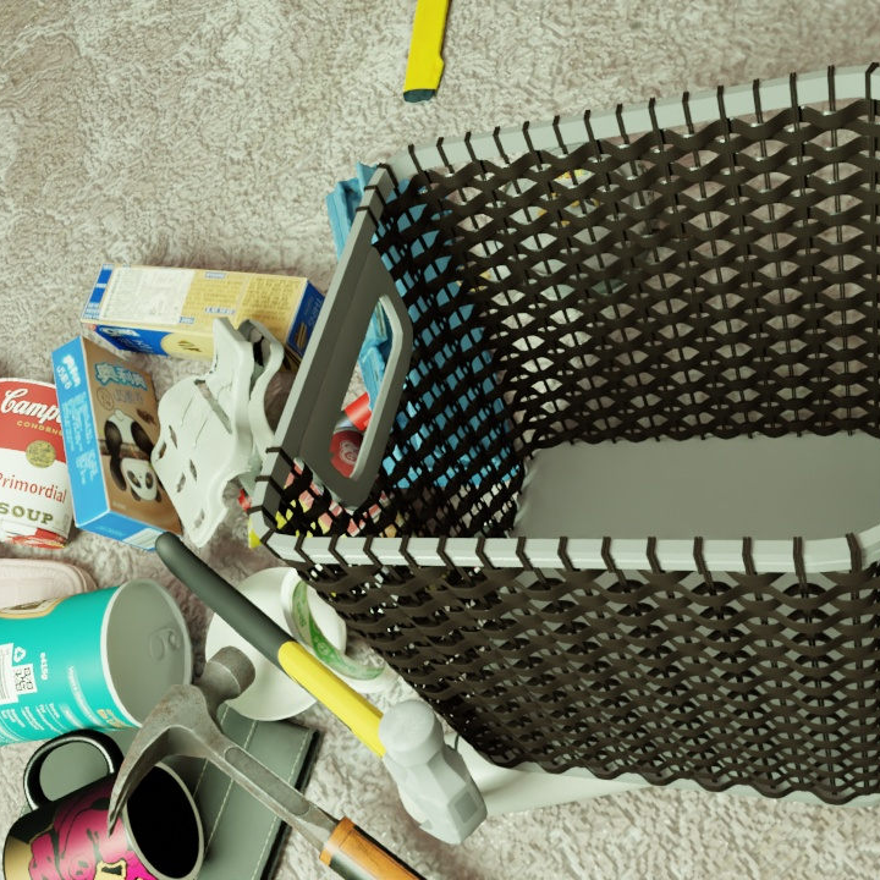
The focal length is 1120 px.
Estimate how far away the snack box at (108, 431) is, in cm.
85.2
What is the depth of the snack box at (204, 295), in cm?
87.0
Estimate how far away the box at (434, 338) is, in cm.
75.1
